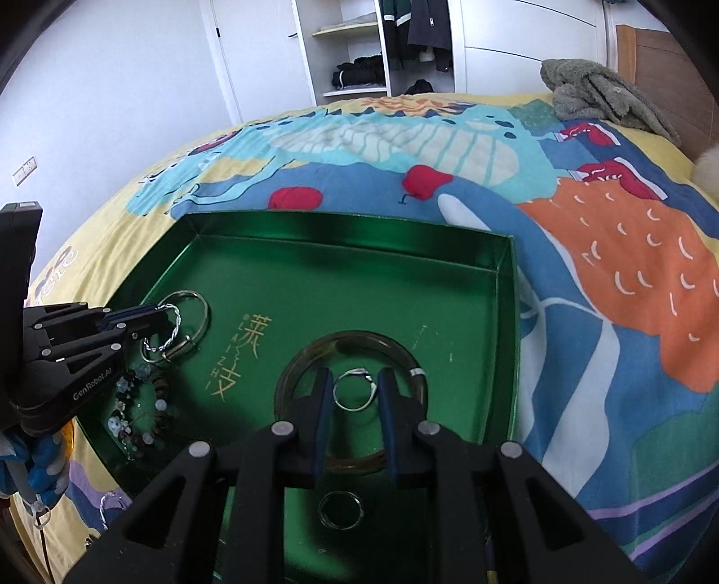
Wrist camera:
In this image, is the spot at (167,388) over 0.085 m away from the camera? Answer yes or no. Yes
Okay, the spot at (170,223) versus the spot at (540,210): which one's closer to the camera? spot at (540,210)
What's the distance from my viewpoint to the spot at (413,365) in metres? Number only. 0.132
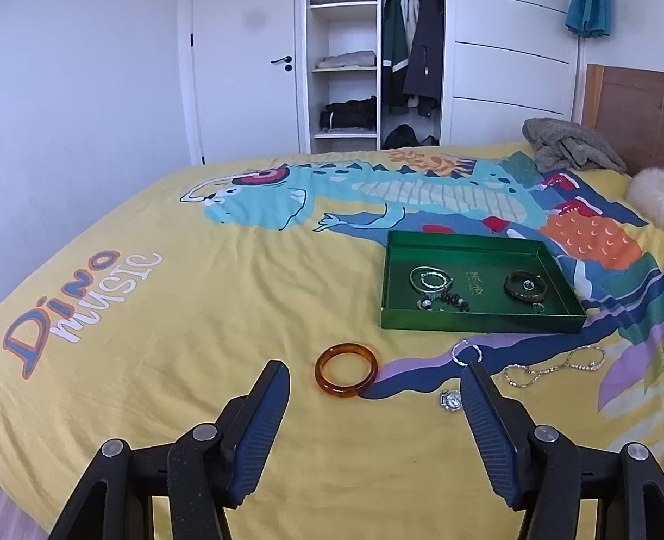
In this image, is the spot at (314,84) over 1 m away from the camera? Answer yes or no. Yes
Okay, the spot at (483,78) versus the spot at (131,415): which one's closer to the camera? spot at (131,415)
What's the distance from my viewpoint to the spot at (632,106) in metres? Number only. 0.764
